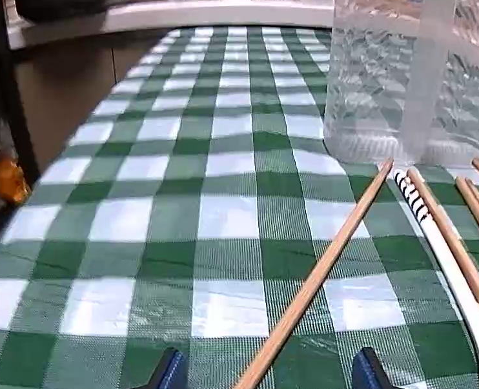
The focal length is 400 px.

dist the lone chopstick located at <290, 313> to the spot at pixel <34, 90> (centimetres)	76.6
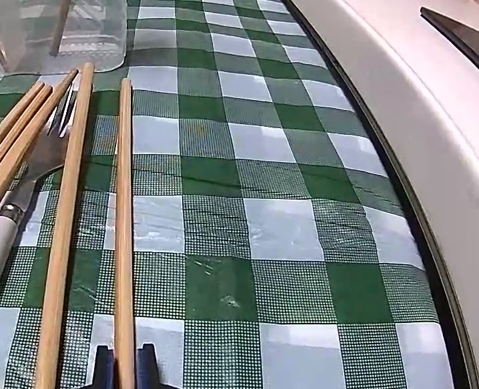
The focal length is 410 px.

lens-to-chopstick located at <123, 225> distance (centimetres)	15.5
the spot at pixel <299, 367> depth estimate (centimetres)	13.0
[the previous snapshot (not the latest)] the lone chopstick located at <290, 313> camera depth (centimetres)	15.3
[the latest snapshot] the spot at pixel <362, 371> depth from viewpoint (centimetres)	13.3
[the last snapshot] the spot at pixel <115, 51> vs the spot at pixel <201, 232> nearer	spot at pixel <201, 232>
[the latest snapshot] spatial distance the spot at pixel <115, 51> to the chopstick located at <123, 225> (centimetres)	14.0
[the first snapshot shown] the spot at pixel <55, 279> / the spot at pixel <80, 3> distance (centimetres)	59.6
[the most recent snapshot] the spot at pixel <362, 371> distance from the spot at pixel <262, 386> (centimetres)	3.9
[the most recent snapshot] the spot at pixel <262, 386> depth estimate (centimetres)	12.3
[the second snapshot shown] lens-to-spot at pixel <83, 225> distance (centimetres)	15.4
